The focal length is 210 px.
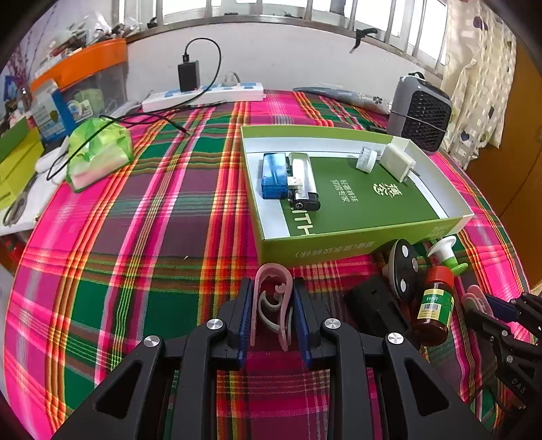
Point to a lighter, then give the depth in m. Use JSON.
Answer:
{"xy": [303, 183], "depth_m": 0.177}

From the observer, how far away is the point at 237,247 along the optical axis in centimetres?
14.7

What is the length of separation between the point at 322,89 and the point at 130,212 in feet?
1.579

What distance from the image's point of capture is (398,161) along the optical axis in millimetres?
205

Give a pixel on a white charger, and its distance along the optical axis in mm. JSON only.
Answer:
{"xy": [396, 162], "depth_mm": 208}

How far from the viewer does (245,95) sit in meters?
0.344

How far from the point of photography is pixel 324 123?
0.934 ft

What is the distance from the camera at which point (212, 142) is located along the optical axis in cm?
23.7

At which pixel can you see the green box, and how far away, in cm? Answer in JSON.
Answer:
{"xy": [356, 244], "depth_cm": 13.0}

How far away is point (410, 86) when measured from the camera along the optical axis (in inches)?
7.95

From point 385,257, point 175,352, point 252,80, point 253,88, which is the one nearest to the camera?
point 175,352

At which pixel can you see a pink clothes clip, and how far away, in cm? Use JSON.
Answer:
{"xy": [271, 298], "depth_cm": 11.8}

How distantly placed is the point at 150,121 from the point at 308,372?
414mm

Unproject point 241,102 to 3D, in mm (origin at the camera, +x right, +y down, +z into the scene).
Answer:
(-56, -249, 350)

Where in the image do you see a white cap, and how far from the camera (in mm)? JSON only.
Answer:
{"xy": [367, 160], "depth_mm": 201}

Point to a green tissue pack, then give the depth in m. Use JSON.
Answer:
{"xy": [98, 152], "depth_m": 0.166}

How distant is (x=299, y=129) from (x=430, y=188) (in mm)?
190

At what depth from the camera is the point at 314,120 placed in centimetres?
29.0

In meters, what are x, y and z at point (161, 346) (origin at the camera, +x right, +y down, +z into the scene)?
(-0.040, 0.044, 0.061)

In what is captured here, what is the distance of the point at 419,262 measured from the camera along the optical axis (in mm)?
149

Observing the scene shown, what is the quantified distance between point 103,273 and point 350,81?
750mm

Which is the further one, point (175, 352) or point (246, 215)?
point (246, 215)

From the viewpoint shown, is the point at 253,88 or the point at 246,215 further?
the point at 253,88
